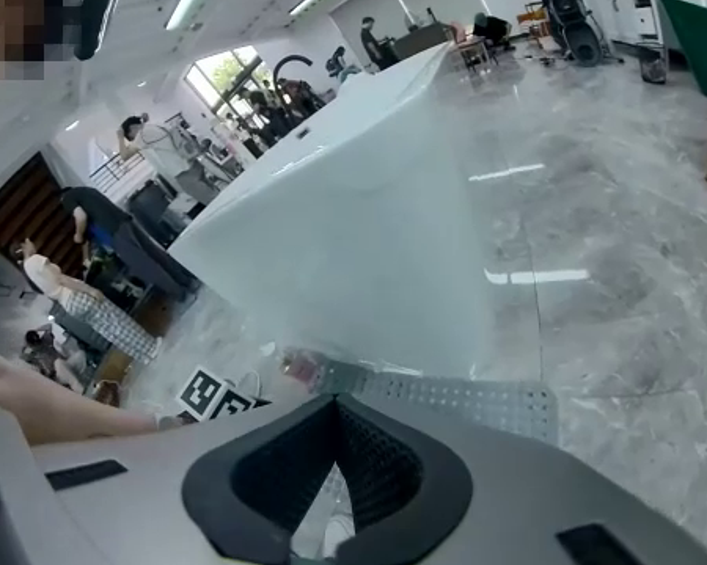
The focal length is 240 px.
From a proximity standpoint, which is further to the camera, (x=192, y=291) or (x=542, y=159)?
(x=192, y=291)

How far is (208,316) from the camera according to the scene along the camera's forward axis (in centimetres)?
154.3

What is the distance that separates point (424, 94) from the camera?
0.585 ft

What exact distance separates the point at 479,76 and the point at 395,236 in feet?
10.944

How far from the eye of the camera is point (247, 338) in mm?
1112

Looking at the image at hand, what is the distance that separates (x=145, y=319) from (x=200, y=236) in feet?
8.114

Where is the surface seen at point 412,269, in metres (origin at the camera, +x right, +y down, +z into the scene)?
(0.075, -0.017, 0.296)

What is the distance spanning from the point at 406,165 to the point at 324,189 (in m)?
0.081

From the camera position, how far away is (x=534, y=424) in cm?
38.1

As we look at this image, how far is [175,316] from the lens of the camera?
196.4 cm

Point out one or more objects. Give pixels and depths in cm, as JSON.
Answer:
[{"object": "mat", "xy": [456, 402], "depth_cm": 50.2}]

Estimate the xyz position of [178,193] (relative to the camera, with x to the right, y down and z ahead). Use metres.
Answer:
(-2.230, -1.126, 2.454)

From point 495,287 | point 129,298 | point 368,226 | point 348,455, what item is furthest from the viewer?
point 129,298

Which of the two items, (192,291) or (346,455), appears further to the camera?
(192,291)

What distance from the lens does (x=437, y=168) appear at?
0.722 feet

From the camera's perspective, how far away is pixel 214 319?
144.3cm

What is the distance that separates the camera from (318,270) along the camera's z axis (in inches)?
14.16

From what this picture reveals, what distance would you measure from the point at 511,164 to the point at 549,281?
0.669 m
